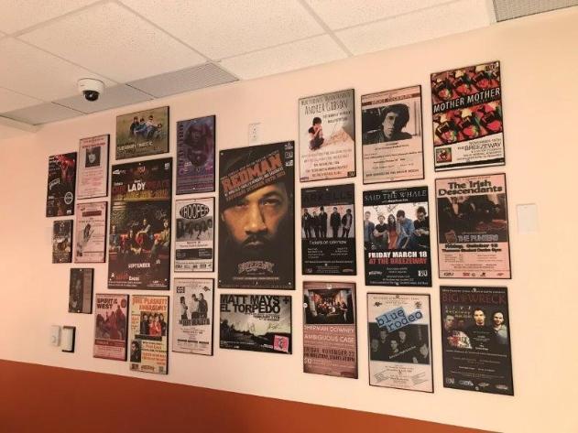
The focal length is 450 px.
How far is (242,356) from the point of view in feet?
8.63

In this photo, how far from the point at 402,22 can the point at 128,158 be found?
6.71 ft

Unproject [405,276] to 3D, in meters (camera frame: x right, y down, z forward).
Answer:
(0.58, 0.30, 2.25)

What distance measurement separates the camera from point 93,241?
10.7 feet

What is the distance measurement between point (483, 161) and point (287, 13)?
114 cm

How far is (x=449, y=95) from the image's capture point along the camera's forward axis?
7.32ft

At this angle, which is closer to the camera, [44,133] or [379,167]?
[379,167]

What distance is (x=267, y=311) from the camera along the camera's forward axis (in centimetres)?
258

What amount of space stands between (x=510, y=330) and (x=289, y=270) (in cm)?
114

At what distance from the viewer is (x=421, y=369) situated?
216 centimetres

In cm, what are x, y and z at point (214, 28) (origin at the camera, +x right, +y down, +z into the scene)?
(-36, -90, 215)

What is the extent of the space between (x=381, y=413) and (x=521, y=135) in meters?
1.49

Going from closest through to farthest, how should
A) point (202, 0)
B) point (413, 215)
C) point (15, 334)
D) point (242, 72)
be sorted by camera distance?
point (202, 0)
point (413, 215)
point (242, 72)
point (15, 334)

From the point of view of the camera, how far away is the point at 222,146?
2.84 m

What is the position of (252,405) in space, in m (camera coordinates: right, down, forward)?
(-0.21, 1.08, 2.55)

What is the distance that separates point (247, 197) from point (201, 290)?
0.66 metres

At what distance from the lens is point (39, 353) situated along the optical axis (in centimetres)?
341

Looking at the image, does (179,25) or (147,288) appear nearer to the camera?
(179,25)

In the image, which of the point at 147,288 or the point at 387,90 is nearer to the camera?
the point at 387,90

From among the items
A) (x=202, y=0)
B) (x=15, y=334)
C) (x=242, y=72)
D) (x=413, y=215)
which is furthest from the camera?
(x=15, y=334)

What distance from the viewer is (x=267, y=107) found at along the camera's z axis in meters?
2.71

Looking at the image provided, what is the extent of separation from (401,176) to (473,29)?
0.78m

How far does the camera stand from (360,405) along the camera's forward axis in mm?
2279
